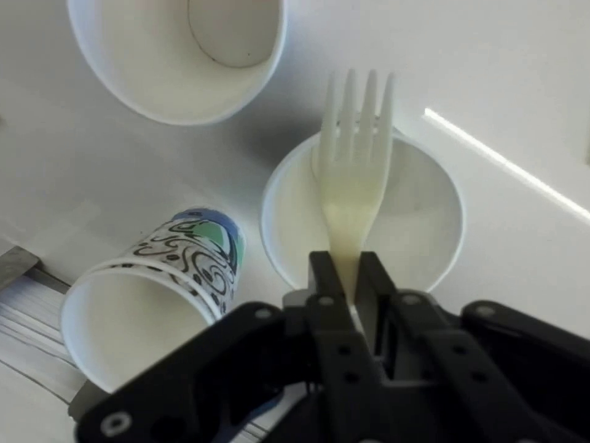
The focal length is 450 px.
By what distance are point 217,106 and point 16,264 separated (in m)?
0.260

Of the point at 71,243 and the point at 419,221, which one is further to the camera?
the point at 71,243

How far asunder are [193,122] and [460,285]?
0.236m

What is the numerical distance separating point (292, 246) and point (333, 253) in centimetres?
5.8

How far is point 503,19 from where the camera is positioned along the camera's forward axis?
0.857ft

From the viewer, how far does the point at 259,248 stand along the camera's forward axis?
1.109 feet

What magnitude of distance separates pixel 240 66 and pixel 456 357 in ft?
0.750

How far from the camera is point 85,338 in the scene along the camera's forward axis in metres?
0.239

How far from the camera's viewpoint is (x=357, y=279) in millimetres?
164

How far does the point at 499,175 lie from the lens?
0.297 meters

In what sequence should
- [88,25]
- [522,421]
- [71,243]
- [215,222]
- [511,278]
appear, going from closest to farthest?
[522,421]
[88,25]
[215,222]
[511,278]
[71,243]

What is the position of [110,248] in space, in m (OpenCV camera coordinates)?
(-0.149, 0.022, 0.355)

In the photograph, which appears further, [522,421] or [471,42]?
[471,42]

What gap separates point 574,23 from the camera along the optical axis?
0.258m

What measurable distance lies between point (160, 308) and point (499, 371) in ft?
0.705

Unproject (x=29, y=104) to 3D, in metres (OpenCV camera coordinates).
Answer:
(-0.189, -0.084, 0.311)

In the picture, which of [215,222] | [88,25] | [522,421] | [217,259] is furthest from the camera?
[215,222]

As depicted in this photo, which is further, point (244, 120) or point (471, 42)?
point (244, 120)

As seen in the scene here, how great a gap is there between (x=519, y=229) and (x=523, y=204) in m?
0.018

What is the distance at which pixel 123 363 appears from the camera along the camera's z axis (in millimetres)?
252

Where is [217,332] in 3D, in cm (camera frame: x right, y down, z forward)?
(-1.9, 2.7, 11.0)

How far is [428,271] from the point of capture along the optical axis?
204 millimetres

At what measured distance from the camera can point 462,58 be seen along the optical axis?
0.891 ft
